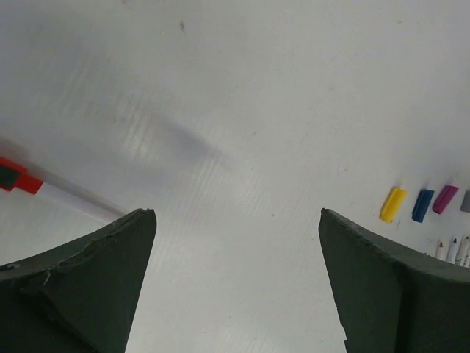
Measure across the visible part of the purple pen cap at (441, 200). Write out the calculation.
True size ~ 4.1 cm
Edges: (434, 211), (452, 186)
Apparent size = sqrt((452 - 434)**2 + (211 - 186)**2) = 31 px
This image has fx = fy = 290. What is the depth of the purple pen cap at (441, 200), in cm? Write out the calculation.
Distance from the camera = focal length * true size / apparent size = 290 * 4.1 / 31 = 38.4 cm
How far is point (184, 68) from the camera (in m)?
0.19
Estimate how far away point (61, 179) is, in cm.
17.2
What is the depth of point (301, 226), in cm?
27.1
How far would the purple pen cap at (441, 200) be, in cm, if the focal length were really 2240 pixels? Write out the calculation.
Distance from the camera = focal length * true size / apparent size = 2240 * 4.1 / 31 = 296.3 cm
